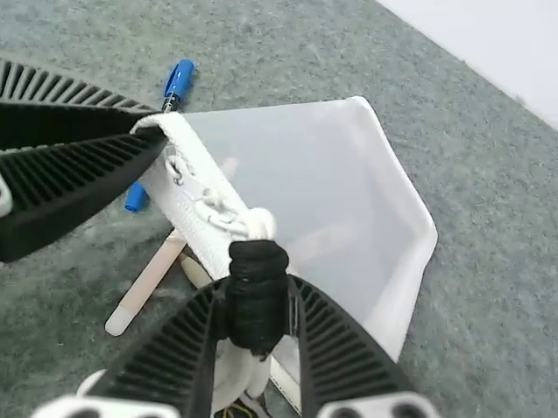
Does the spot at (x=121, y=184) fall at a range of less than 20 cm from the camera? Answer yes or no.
Yes

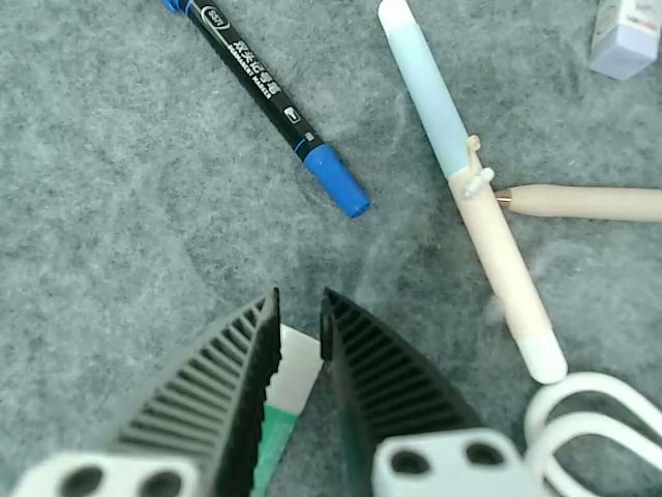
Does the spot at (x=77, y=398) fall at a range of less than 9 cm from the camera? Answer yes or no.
No

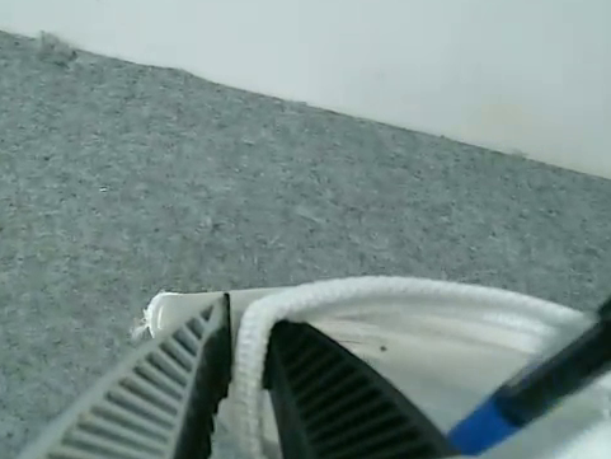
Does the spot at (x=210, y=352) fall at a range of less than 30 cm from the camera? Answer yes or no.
Yes

